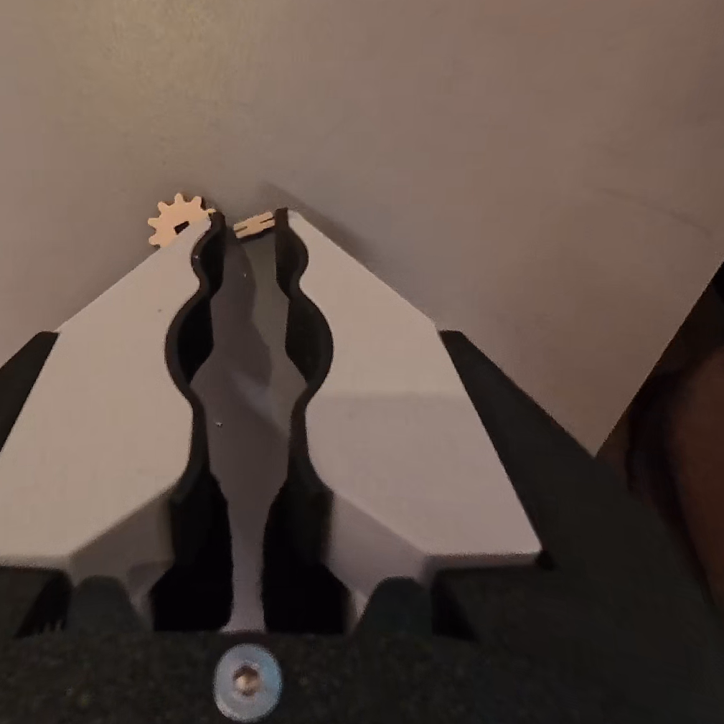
* **the point at <708, 487> z-depth:** 19.0cm
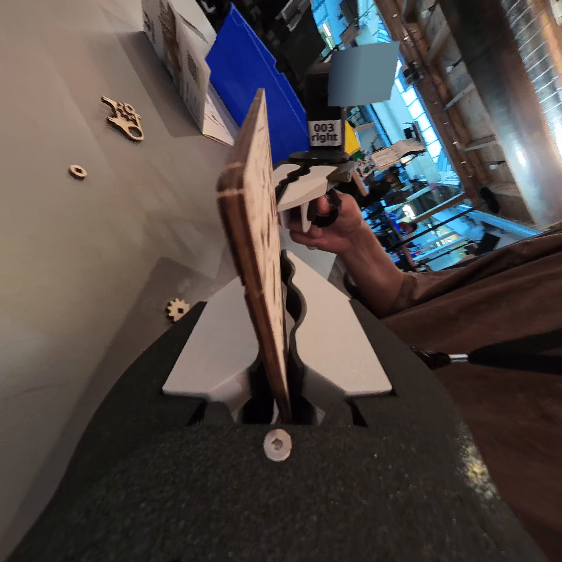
* **the point at <116, 330> z-depth:** 13.9cm
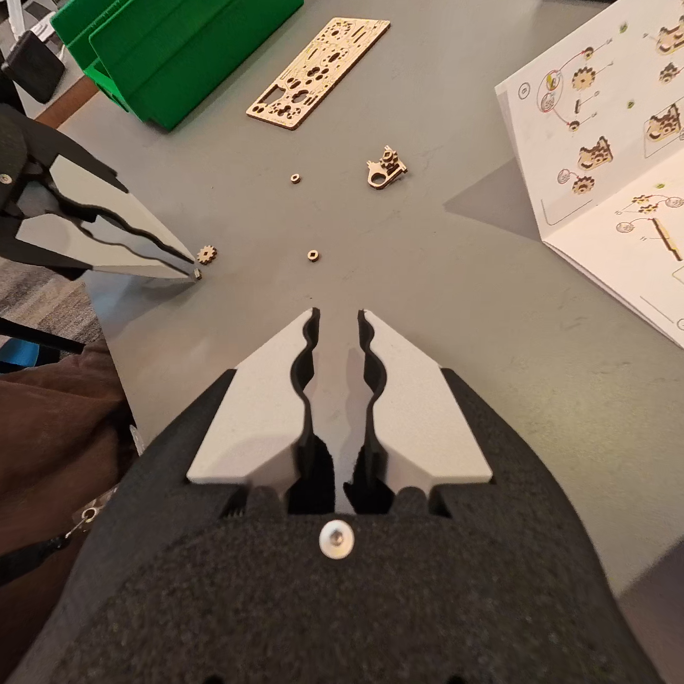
* **the point at <71, 307> z-depth:** 147.3cm
